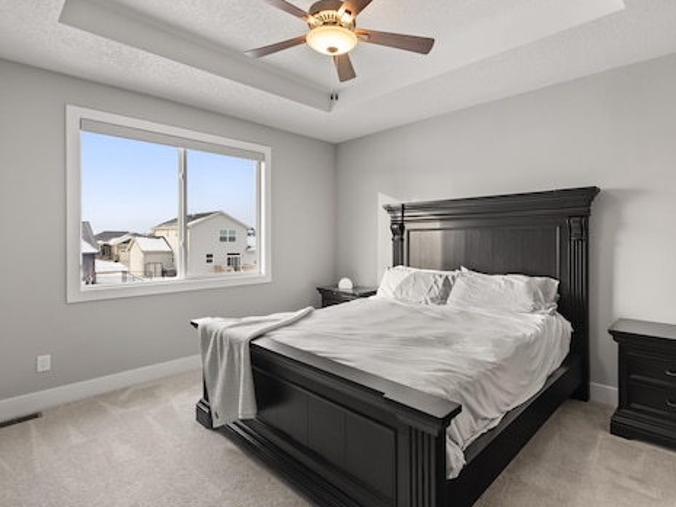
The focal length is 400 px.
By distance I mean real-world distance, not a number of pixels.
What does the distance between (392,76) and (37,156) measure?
2.90 metres

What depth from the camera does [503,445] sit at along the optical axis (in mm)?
2018

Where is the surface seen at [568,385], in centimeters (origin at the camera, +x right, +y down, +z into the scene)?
(168, 95, 285)

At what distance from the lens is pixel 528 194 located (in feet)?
10.8

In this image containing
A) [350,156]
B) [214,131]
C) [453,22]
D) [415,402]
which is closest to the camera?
[415,402]

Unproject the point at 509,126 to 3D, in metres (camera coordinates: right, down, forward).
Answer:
(1.58, -1.18, 3.54)

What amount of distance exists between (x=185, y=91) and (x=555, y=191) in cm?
323

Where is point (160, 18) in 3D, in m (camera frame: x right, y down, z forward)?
(-1.21, -1.62, 2.75)

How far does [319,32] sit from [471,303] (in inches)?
91.2

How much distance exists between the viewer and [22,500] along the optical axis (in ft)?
7.05

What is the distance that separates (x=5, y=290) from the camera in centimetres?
306

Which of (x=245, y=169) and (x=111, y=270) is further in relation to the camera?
(x=245, y=169)

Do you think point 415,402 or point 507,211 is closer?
point 415,402

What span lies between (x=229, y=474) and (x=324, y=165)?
3.74m

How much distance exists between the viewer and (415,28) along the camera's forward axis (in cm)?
281

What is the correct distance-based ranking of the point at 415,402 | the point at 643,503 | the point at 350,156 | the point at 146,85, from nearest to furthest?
1. the point at 415,402
2. the point at 643,503
3. the point at 146,85
4. the point at 350,156

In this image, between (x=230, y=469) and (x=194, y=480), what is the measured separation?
0.19 m

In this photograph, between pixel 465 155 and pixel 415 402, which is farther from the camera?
pixel 465 155

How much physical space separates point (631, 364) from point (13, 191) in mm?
4489

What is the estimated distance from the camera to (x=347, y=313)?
3114 mm

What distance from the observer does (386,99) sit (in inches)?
143

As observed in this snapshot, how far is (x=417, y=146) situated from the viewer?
14.2 ft

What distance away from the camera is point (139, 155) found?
3.77 m
